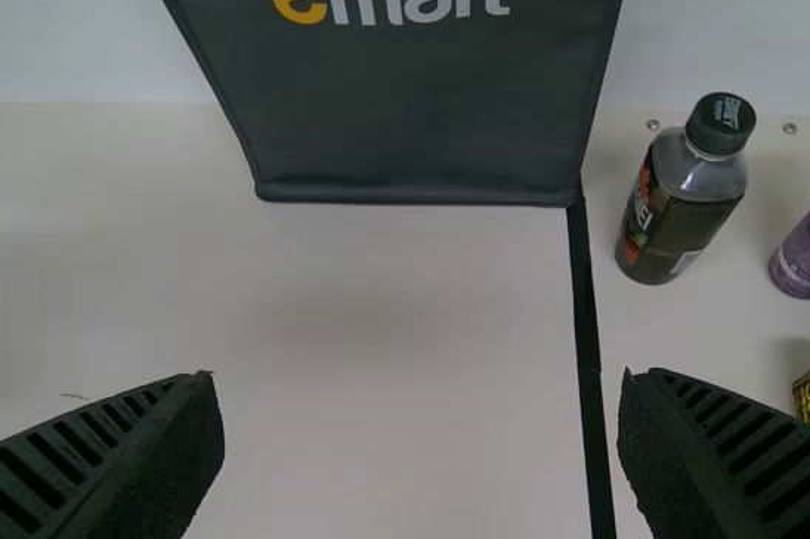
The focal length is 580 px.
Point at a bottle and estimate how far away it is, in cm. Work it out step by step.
Position in the image: (689, 188)
Opposite edges: (641, 170), (735, 207)
Span in pixels = √((735 − 641)² + (207 − 170)²) = 101 px
Actual span ≈ 7.0 cm
Depth = focal length × actual span ÷ span in pixels = 580 × 7.0 ÷ 101 = 40.2 cm
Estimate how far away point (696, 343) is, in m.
0.489
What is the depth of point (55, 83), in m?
0.570
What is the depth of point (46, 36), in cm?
52.3
